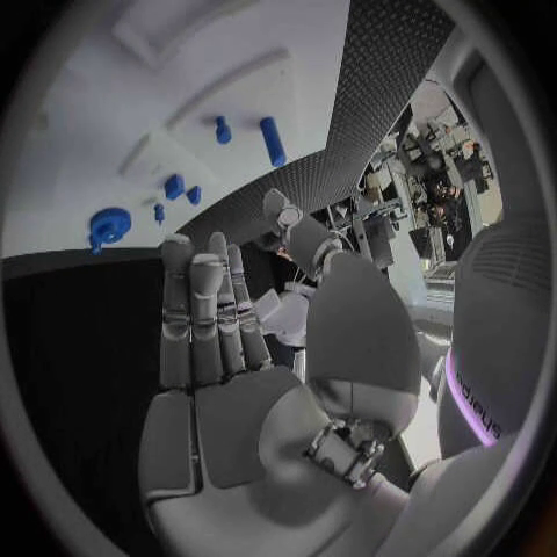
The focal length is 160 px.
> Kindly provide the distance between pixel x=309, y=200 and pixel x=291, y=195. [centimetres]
Straight-line distance, pixel x=309, y=200 to pixel x=291, y=195: 9.8 cm.
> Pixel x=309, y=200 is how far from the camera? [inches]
The camera sees pixel x=309, y=200 at a depth of 17.6 in.
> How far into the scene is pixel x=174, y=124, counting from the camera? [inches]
Pixel x=174, y=124 lies at roughly 3.6 in from the camera.
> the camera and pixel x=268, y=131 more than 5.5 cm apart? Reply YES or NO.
YES
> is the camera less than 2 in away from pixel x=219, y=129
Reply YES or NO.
NO
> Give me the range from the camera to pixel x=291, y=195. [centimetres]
From where the picture was taken, pixel x=291, y=195 is about 37.4 cm away.
